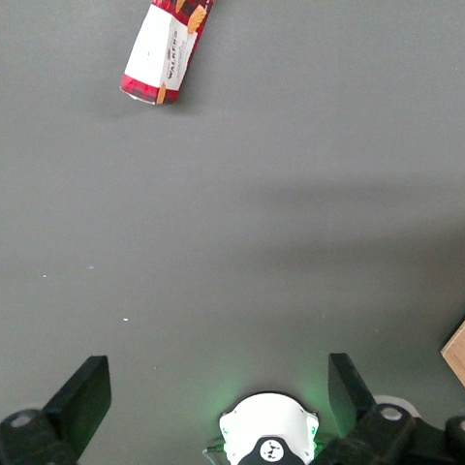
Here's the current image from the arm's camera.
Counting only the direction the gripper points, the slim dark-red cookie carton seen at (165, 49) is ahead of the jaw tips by 27.0 centimetres.
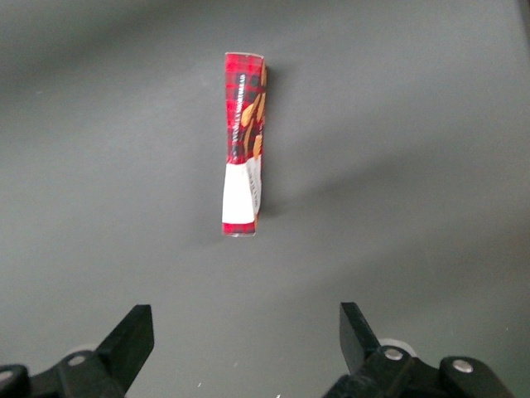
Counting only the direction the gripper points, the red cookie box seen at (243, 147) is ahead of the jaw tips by 23.2 centimetres.
